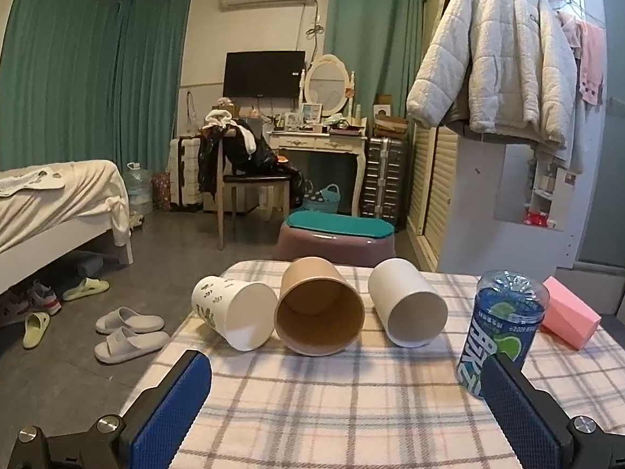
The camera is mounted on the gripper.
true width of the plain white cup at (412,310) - 6cm
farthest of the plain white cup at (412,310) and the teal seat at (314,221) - the teal seat
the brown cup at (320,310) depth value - 39cm
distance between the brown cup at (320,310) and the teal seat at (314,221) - 60cm
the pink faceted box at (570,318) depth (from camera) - 35cm
